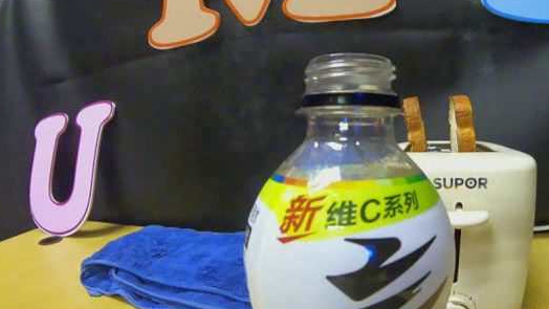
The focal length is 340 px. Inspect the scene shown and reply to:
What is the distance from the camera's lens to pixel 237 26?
0.519 meters

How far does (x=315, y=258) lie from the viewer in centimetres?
6.6

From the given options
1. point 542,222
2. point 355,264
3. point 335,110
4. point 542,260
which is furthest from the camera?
point 542,222

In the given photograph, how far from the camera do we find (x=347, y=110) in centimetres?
8.4

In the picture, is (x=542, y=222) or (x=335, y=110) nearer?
(x=335, y=110)

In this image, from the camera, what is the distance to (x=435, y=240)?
68 mm

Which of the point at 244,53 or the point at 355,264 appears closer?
the point at 355,264

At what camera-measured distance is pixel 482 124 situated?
0.394 metres

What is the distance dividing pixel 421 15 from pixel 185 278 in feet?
1.582

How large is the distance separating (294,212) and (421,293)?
1.42 inches

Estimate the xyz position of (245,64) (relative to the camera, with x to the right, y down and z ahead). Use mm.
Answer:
(-51, -164, 525)

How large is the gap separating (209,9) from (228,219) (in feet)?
1.369

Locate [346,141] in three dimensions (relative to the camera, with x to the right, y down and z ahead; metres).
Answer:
(0.018, -0.004, 0.083)

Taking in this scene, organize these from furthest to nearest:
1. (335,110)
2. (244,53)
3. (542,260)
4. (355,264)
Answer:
1. (244,53)
2. (542,260)
3. (335,110)
4. (355,264)

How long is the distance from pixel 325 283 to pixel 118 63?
0.698m

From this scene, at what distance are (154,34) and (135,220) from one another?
422 millimetres

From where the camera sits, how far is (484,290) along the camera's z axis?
17.8cm

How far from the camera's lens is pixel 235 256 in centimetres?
36.8

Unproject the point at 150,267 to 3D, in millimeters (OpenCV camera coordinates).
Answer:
(-148, 139, 345)

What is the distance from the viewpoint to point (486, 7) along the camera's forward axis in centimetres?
36.5

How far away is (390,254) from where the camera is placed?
63mm

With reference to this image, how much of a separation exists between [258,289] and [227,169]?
49.4 cm
